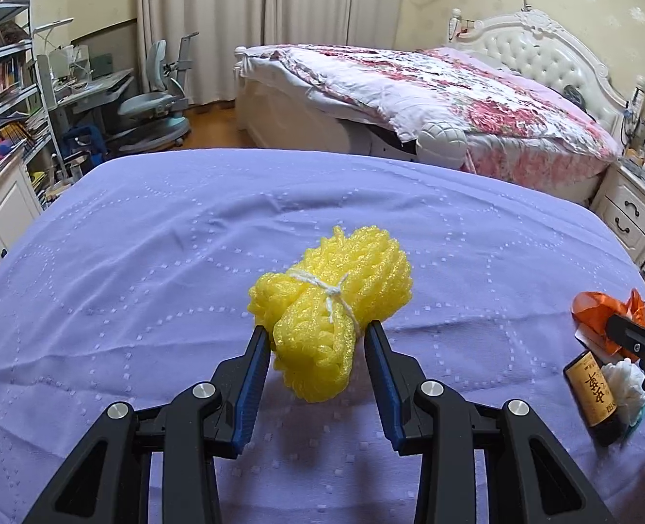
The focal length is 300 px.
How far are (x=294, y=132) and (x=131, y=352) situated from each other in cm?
108.8

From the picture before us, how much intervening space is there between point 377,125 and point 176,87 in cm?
170.9

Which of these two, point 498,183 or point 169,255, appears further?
point 498,183

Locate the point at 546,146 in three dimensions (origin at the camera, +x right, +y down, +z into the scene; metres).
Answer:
(0.678, -0.346, 0.659)

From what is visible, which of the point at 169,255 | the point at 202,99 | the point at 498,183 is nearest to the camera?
the point at 169,255

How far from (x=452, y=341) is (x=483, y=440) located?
109 mm

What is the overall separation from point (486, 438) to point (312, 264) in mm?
87

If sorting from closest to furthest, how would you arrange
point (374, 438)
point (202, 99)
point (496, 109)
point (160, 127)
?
point (374, 438) → point (496, 109) → point (160, 127) → point (202, 99)

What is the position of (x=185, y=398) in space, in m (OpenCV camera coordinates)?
(-0.038, 0.038, 0.070)

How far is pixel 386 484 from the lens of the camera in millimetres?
107

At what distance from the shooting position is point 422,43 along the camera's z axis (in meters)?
2.414

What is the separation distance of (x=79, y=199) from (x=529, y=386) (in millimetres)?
453

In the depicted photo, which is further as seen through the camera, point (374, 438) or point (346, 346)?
point (374, 438)

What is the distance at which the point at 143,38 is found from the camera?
1.521 m

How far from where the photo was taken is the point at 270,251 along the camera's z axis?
20.9cm

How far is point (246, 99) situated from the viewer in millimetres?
1691

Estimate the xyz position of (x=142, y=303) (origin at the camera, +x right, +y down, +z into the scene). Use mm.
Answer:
(-117, 27, 167)

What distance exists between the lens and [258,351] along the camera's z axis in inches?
3.84

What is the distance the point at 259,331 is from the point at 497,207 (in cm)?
28.2

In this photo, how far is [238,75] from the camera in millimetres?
1630

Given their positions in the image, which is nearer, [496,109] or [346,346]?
[346,346]

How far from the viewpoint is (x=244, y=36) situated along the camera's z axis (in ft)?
6.316

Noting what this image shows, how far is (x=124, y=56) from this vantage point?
63.30 inches
